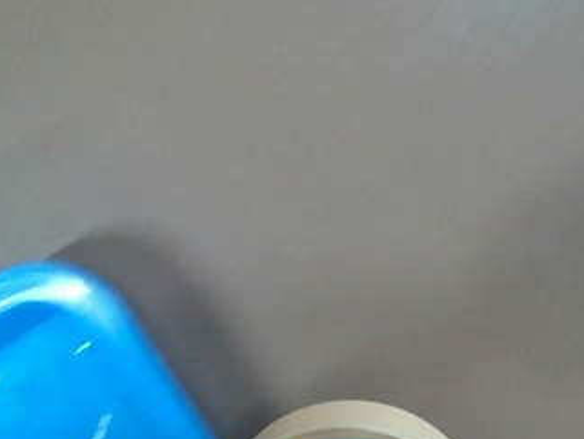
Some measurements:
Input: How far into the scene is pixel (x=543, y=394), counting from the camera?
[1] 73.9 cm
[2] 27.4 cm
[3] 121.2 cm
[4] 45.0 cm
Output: 2
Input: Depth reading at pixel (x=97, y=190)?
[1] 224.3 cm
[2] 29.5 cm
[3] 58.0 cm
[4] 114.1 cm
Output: 2
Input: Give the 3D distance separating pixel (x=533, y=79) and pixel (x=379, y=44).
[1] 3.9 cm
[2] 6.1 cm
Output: 2
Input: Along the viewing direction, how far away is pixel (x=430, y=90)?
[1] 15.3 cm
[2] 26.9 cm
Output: 2
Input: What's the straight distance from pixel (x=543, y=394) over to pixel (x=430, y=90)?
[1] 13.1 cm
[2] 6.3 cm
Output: 1
